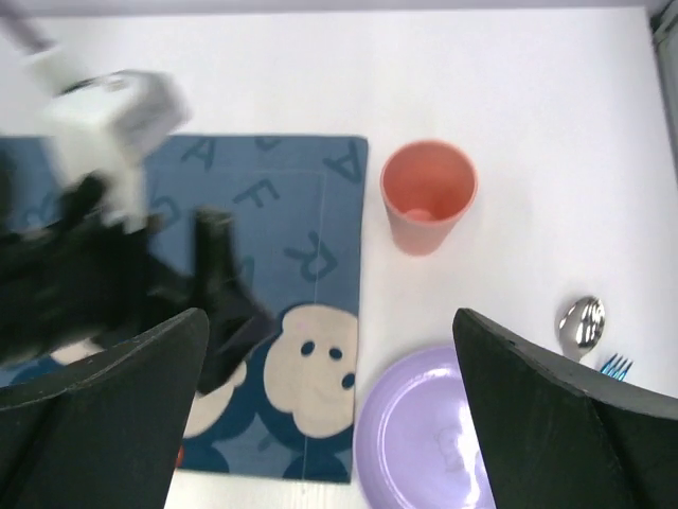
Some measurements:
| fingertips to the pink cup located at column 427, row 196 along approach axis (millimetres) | 273 |
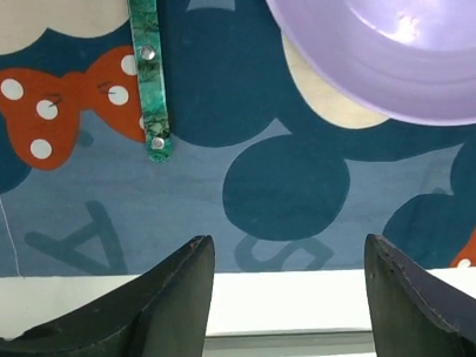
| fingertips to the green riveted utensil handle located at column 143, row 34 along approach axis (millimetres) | 98 |
